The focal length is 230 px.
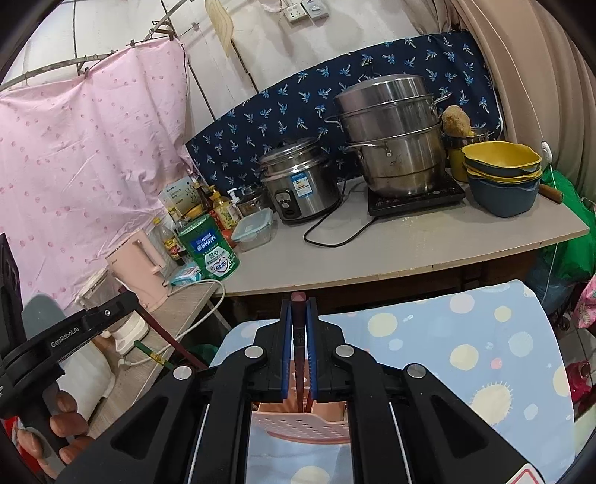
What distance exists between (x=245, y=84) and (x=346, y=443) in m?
1.28

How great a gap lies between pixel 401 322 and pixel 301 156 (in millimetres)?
561

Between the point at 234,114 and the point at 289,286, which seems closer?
the point at 289,286

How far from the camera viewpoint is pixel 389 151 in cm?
48.7

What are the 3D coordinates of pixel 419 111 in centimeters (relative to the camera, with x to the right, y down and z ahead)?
(28.8, -33.3, 42.4)

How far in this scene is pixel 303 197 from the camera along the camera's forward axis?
72.5 centimetres

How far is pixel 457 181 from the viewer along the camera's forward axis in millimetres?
620

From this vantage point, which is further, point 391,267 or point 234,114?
point 234,114

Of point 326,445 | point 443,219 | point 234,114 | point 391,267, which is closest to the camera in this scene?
point 326,445

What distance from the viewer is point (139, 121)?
0.73 m

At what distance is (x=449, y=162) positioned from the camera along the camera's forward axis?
0.63 metres

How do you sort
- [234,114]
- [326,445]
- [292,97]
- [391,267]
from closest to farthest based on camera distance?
[326,445]
[391,267]
[292,97]
[234,114]

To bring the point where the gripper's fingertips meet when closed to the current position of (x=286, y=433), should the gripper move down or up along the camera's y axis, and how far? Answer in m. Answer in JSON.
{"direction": "down", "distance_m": 0.205}

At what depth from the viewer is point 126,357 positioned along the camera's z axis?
0.46 meters

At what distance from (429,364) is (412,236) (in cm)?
31.2

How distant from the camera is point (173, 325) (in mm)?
517

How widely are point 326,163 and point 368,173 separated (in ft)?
0.60

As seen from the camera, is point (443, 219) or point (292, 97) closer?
point (443, 219)

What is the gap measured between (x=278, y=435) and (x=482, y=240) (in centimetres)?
53.2

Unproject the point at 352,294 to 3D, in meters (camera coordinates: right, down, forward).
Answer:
(0.130, 0.109, 0.552)

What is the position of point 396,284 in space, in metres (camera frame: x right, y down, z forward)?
(0.231, 0.081, 0.512)

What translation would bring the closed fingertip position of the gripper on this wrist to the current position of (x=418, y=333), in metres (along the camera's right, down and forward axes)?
(0.195, 0.101, 0.196)

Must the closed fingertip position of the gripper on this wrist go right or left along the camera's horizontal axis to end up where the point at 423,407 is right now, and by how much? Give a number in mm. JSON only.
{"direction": "right", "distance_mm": 33}

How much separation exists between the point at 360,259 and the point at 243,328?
1.061 ft

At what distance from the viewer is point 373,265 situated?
0.47 metres

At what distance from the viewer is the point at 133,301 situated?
6.43 inches

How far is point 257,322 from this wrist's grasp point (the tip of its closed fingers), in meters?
0.44
